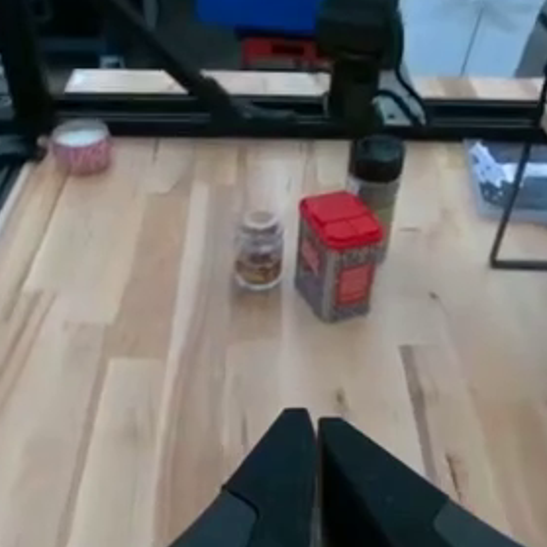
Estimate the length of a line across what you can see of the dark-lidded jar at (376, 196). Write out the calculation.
Physical size ≈ 3.8 cm
Opposite edges: (349, 192), (395, 199)
Apparent size = √((395 - 349)² + (199 - 192)²) = 47 px
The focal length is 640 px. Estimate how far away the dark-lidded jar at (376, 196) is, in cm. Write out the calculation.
Depth = focal length × physical size / apparent size = 640 × 3.8 / 47 = 51.7 cm
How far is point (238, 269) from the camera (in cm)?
53.7
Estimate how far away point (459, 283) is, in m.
0.55
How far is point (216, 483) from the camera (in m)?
0.41
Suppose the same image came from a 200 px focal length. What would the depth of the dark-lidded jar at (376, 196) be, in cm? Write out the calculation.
Depth = focal length × physical size / apparent size = 200 × 3.8 / 47 = 16.2 cm
